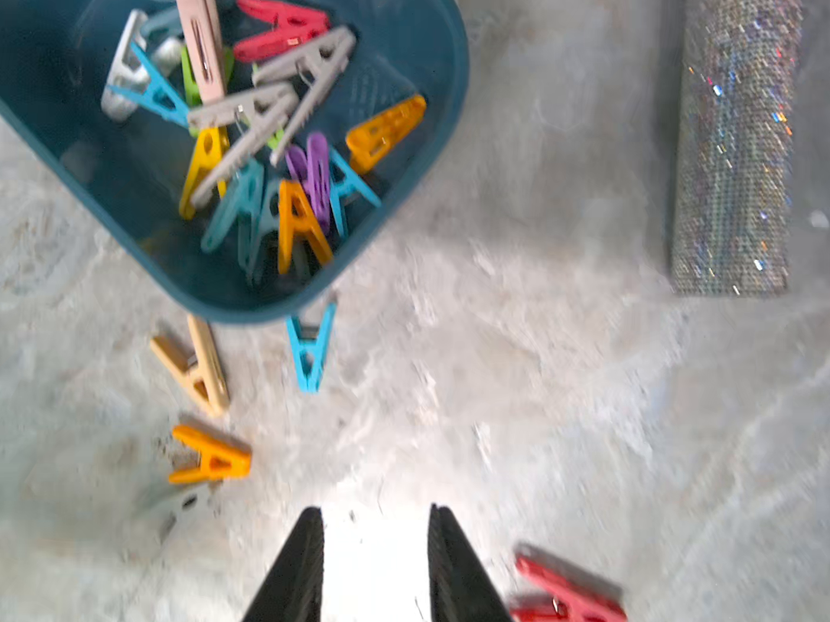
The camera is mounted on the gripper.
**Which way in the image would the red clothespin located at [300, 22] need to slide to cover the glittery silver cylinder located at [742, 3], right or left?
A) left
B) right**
B) right

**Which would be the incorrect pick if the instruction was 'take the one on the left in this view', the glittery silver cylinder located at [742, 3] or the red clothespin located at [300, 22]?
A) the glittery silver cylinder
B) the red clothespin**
A) the glittery silver cylinder

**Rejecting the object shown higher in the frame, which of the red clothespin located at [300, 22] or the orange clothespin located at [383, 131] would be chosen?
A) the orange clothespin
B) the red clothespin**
A) the orange clothespin

